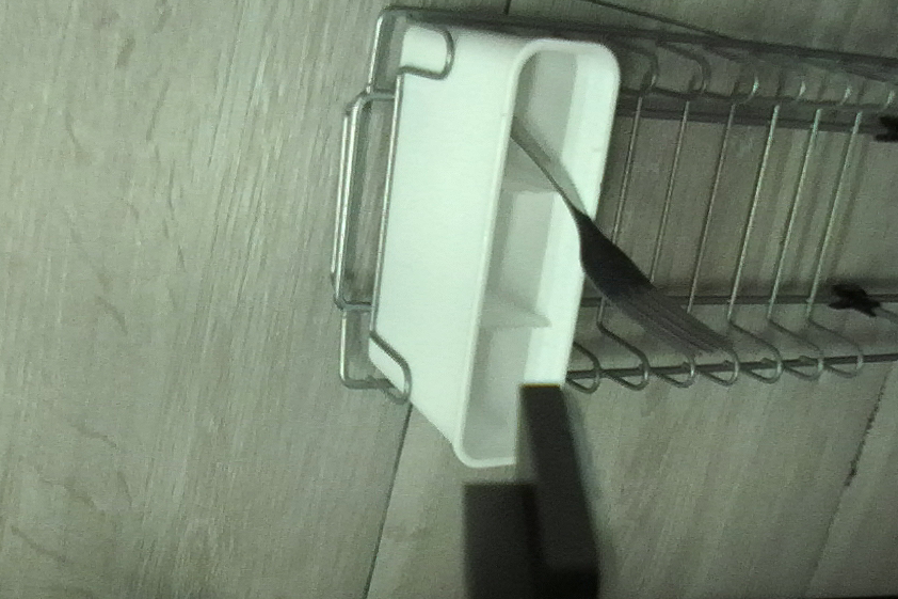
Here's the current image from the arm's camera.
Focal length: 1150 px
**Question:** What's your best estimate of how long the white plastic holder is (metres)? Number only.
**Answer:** 0.152

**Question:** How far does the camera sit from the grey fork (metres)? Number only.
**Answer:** 0.405

